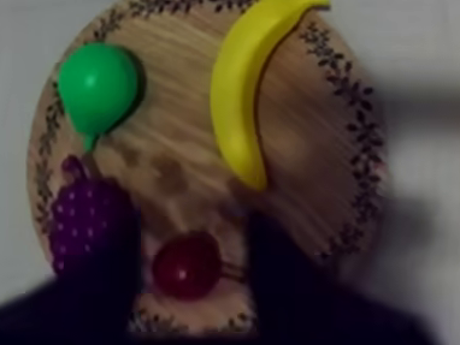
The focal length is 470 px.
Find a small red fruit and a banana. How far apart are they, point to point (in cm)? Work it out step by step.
Small red fruit: pixel (186, 268), depth ~ 31.0 cm
Banana: pixel (270, 19), depth ~ 31.3 cm
Offset across the image ~ 18.0 cm
Depth offset = 31.3 - 31.0 = 0.3 cm
Straight-line distance = sqrt(offset across the image**2 + depth offset**2) = sqrt(18.0**2 + 0.3**2) = 18.0 cm
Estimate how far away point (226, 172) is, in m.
0.350
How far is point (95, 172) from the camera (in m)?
0.392
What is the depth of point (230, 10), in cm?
35.4
